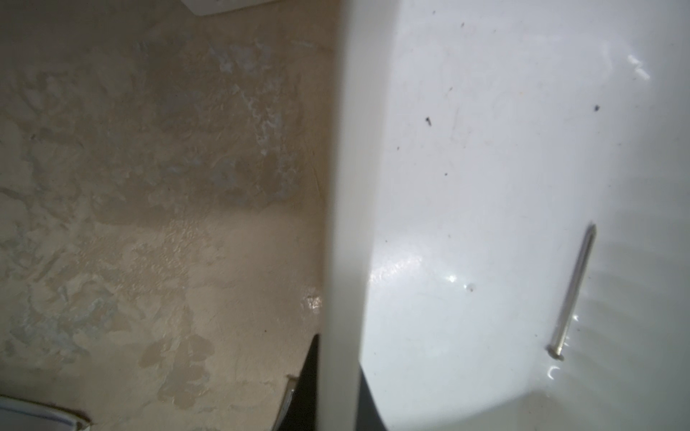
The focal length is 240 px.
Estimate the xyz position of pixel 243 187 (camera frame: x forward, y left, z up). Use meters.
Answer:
(0.129, 0.050, 0.011)

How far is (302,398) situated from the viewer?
6.5cm

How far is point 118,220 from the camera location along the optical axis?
0.130m

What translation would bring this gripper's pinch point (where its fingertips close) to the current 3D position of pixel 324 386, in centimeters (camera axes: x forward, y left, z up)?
(-2.7, 0.4, 0.4)

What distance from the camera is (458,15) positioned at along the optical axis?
0.091m

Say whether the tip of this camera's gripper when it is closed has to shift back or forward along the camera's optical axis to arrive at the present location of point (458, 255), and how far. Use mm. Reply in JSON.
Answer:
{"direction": "forward", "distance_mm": 20}

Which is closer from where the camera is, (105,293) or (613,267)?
(613,267)

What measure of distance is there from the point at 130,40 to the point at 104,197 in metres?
0.074

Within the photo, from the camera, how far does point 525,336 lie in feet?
0.432

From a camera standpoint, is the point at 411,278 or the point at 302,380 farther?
the point at 411,278

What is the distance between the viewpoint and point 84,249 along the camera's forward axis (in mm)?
133

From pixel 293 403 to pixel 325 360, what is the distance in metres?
0.017

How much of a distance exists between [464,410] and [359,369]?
0.116 meters

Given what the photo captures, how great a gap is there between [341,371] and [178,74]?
13.7cm

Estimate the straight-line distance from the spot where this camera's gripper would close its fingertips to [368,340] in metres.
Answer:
0.034

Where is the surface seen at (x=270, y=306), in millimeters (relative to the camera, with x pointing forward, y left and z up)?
(147, 41, -54)

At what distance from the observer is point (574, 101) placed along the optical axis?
10.2 centimetres

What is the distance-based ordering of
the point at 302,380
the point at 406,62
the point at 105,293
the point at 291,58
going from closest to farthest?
the point at 302,380
the point at 406,62
the point at 291,58
the point at 105,293

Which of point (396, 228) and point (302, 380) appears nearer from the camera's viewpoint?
point (302, 380)

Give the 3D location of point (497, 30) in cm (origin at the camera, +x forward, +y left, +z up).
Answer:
(9.3, -6.2, 6.5)

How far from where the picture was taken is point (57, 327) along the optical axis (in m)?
0.144

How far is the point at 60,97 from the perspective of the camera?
0.114m

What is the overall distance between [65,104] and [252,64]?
0.300ft

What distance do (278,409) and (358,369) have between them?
0.131 metres

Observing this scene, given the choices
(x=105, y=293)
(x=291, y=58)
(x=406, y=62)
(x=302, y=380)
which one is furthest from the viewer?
(x=105, y=293)

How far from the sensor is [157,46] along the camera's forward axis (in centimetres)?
11.1

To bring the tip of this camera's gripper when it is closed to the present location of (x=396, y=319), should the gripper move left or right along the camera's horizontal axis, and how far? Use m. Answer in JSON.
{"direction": "right", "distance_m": 0.030}
